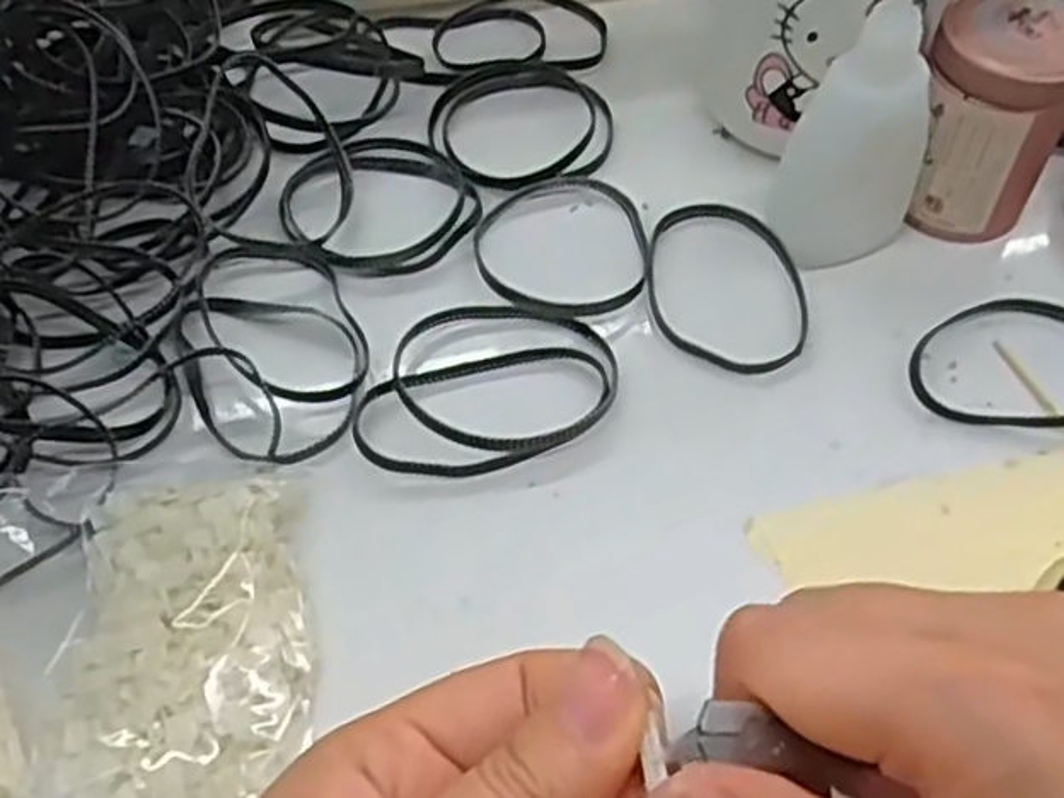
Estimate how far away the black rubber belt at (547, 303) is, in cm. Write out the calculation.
Edge pixels: (473, 246), (647, 246)
Real size ≈ 5.6 cm
Apparent size = 647 - 473 = 174 px
Focal length ≈ 1050 px
Depth = focal length * real size / apparent size = 1050 * 5.6 / 174 = 33.8 cm
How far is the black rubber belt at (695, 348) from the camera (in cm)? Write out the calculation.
Edge pixels: (726, 204), (726, 370)
Real size ≈ 5.2 cm
Apparent size = 370 - 204 = 166 px
Depth = focal length * real size / apparent size = 1050 * 5.2 / 166 = 32.9 cm
